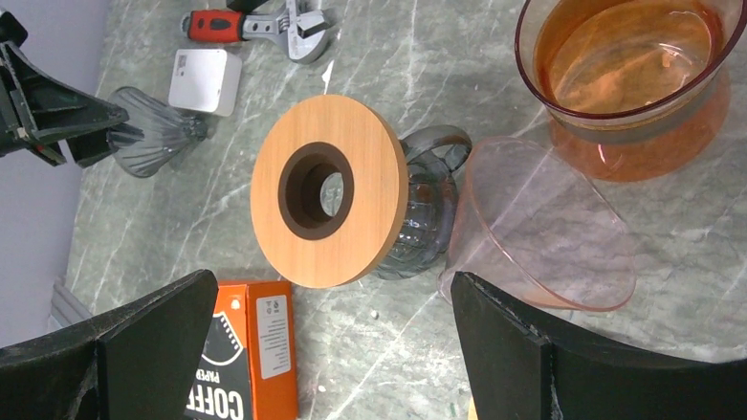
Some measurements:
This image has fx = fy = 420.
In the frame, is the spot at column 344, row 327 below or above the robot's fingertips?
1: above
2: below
2
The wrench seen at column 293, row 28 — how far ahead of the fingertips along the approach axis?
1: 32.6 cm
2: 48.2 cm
1
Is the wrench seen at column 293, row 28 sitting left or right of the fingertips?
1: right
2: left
2
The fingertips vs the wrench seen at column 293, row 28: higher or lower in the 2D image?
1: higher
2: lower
2
